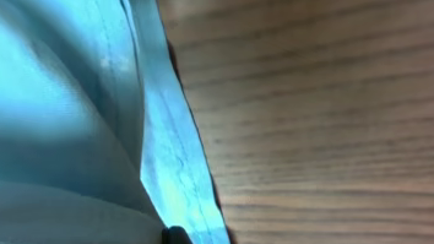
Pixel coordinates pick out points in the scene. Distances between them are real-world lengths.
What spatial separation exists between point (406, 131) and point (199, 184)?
94 millimetres

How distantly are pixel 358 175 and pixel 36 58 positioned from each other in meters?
0.152

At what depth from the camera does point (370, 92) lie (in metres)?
0.171

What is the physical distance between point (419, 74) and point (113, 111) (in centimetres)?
12.3

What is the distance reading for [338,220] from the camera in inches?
8.19

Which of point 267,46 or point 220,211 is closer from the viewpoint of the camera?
point 267,46

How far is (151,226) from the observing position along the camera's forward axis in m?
0.091

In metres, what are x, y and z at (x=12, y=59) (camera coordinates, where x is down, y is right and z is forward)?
(-0.027, -0.087, 0.158)

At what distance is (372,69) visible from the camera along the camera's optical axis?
16.5cm

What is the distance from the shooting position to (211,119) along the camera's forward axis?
0.599ft

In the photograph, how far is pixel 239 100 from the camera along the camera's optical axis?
0.177 meters

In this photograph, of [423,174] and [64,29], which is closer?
[64,29]

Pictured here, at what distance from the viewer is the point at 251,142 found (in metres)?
0.188

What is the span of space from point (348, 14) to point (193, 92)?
6.9cm

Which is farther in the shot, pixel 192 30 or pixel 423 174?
pixel 423 174

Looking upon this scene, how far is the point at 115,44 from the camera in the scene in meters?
0.160

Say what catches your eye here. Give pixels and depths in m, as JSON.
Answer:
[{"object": "hem", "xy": [159, 115], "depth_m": 0.180}]

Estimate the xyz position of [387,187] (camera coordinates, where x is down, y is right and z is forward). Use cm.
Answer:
(3.0, 7.6, 19.5)
